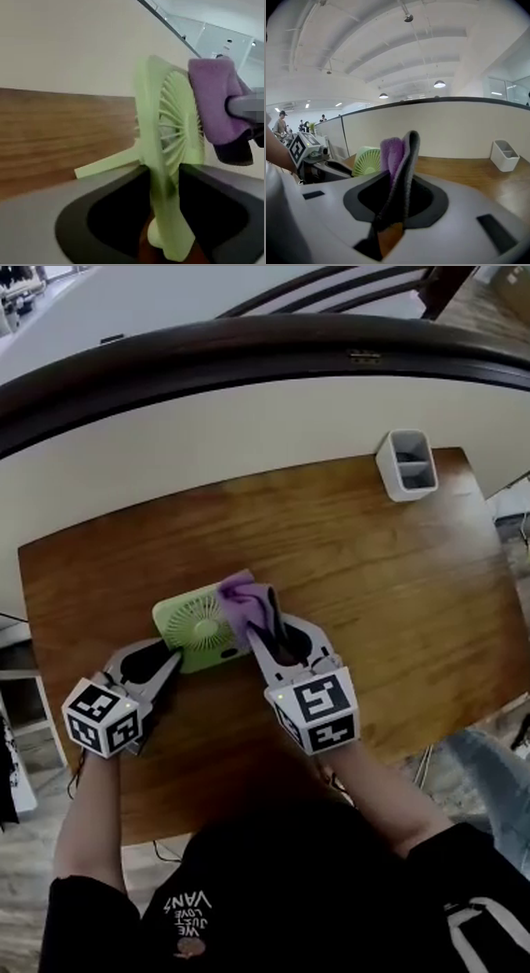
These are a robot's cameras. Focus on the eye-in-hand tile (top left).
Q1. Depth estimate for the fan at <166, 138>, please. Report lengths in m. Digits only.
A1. 0.122

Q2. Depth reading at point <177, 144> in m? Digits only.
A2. 0.131

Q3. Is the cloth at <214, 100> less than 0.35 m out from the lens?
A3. yes

